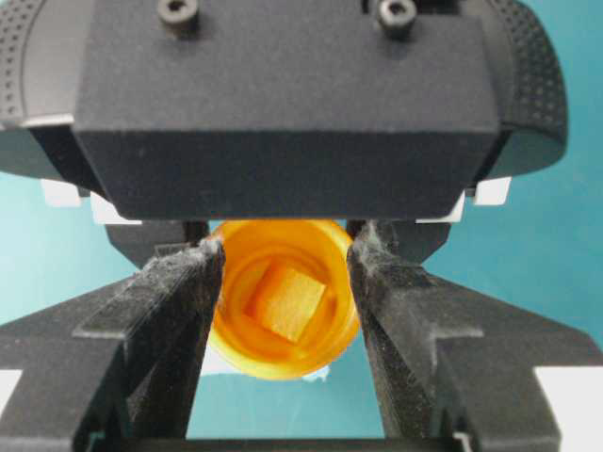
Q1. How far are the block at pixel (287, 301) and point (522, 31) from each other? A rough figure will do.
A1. 15 cm

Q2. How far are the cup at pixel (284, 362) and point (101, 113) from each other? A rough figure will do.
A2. 15 cm

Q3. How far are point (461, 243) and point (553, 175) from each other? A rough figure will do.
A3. 7 cm

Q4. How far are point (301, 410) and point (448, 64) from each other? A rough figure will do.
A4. 26 cm

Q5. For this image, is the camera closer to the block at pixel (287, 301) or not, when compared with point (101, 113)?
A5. no

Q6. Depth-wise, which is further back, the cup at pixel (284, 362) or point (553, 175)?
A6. point (553, 175)

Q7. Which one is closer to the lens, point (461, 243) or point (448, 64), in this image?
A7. point (448, 64)

